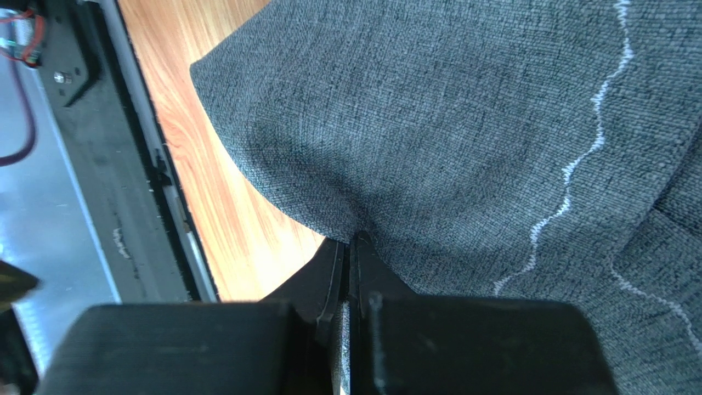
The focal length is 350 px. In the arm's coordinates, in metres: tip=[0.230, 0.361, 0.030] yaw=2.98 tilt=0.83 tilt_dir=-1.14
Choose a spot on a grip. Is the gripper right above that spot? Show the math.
Grip: pixel (353, 247)
Going straight down, the gripper lands at: (356, 231)
Offset right in the image: about 0.018 m
Offset up in the image: about 0.007 m, after correcting for the viewing angle (in raw pixels, the point is below the landing spot)
Image right, in the arm's axes = (cos(yaw), sin(yaw)) = (cos(2.98), sin(2.98)) = (-0.987, 0.161)
Image up, in the arm's axes = (-sin(yaw), cos(yaw)) = (-0.161, -0.987)
Move = offset right * image right + offset up * image up = 0.018 * (-0.987, 0.161) + 0.007 * (-0.161, -0.987) = (-0.019, -0.004) m
Goal = tip + move = (0.230, 0.361) + (-0.019, -0.004) = (0.211, 0.357) m
Length of the move = sqrt((-0.019)^2 + (-0.004)^2) = 0.019 m
Lined up (within 0.02 m)? 0.019 < 0.02, so yes
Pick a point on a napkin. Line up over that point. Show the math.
Napkin: pixel (462, 124)
Going straight down, the gripper lands at: (356, 231)
Offset right in the image: about 0.046 m
Offset up in the image: about 0.047 m
Image right, in the arm's axes = (cos(yaw), sin(yaw)) = (cos(2.98), sin(2.98)) = (-0.987, 0.161)
Image up, in the arm's axes = (-sin(yaw), cos(yaw)) = (-0.161, -0.987)
Move = offset right * image right + offset up * image up = 0.046 * (-0.987, 0.161) + 0.047 * (-0.161, -0.987) = (-0.053, -0.039) m
Goal = tip + move = (0.230, 0.361) + (-0.053, -0.039) = (0.177, 0.322) m
Length of the move = sqrt((-0.053)^2 + (-0.039)^2) = 0.066 m
Lined up already (within 0.02 m)? 0.066 >= 0.02, so no
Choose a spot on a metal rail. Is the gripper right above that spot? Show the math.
Metal rail: pixel (124, 164)
Going straight down, the gripper lands at: (356, 231)
Offset right in the image: about -0.221 m
Offset up in the image: about 0.015 m
Image right, in the arm's axes = (cos(yaw), sin(yaw)) = (cos(2.98), sin(2.98)) = (-0.987, 0.161)
Image up, in the arm's axes = (-sin(yaw), cos(yaw)) = (-0.161, -0.987)
Move = offset right * image right + offset up * image up = -0.221 * (-0.987, 0.161) + 0.015 * (-0.161, -0.987) = (0.216, -0.050) m
Goal = tip + move = (0.230, 0.361) + (0.216, -0.050) = (0.446, 0.311) m
Length of the move = sqrt(0.216^2 + (-0.050)^2) = 0.222 m
Lined up (within 0.02 m)? 0.222 >= 0.02, so no
